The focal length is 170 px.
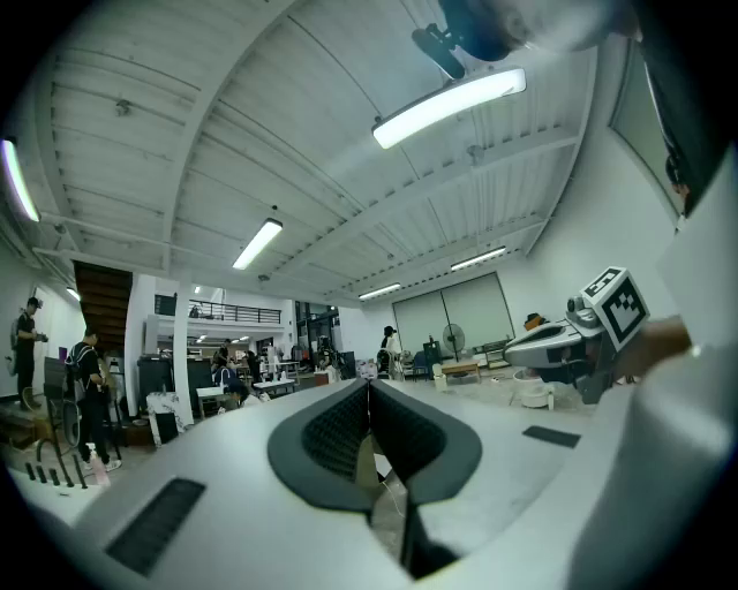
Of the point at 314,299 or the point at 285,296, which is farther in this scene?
the point at 314,299

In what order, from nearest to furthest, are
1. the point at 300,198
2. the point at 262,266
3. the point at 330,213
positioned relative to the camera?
the point at 300,198 → the point at 330,213 → the point at 262,266

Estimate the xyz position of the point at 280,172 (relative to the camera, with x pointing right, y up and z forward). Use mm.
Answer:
(-814, 1167, 1350)

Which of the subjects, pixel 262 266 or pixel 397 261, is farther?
pixel 397 261

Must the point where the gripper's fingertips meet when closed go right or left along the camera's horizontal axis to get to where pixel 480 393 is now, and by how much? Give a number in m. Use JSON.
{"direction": "right", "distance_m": 2.084}

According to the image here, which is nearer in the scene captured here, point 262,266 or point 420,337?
point 262,266

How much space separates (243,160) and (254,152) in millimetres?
132

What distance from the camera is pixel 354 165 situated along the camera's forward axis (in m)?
1.45

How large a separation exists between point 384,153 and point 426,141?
1.334ft

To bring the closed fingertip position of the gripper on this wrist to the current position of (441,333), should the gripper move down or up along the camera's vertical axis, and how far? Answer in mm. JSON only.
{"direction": "down", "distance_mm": 1091}

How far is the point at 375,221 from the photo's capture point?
6.654ft

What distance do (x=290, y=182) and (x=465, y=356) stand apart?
5.49 meters

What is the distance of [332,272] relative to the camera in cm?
377.1

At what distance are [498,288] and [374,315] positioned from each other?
383.5cm

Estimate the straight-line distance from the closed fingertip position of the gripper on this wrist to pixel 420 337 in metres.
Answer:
5.47

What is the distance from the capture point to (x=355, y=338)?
5.58 meters

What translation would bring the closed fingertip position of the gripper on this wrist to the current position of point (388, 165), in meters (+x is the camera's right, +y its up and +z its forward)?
(0.201, 1.354, 1.390)

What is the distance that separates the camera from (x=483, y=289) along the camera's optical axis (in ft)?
15.05

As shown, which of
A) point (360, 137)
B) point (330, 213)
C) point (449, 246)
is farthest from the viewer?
point (449, 246)

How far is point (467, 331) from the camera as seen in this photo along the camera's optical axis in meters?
4.71

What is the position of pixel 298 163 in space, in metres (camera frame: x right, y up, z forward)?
(-0.628, 1.211, 1.308)

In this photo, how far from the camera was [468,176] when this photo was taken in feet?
4.80

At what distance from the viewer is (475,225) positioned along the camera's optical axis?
2712 millimetres

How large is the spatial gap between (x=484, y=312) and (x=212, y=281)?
663.3cm

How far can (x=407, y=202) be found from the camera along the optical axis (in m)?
1.79

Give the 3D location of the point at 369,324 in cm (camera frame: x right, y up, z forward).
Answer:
(7.8, -91.3, 545.0)

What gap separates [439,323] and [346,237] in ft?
13.15
